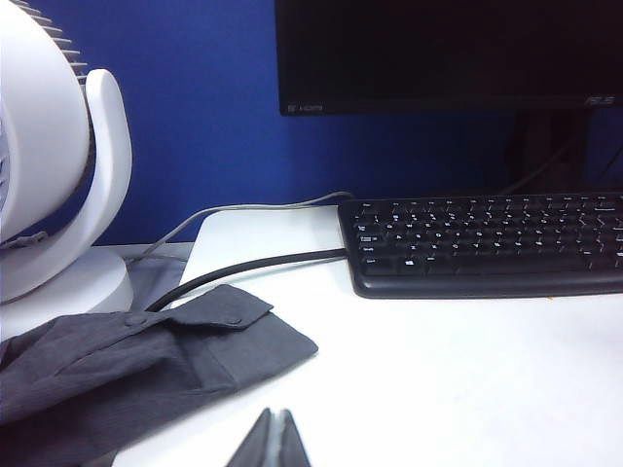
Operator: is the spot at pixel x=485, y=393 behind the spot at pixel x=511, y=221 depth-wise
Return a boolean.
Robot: False
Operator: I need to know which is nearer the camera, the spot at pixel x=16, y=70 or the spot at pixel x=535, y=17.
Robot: The spot at pixel x=16, y=70.
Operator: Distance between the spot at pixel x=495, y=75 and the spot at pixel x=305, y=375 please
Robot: 12.7 inches.
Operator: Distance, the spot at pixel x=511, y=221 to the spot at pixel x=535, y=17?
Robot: 7.3 inches.
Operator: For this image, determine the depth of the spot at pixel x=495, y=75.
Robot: 16.2 inches.
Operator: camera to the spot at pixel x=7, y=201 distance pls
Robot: 11.7 inches.
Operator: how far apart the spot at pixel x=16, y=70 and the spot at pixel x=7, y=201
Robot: 3.4 inches.
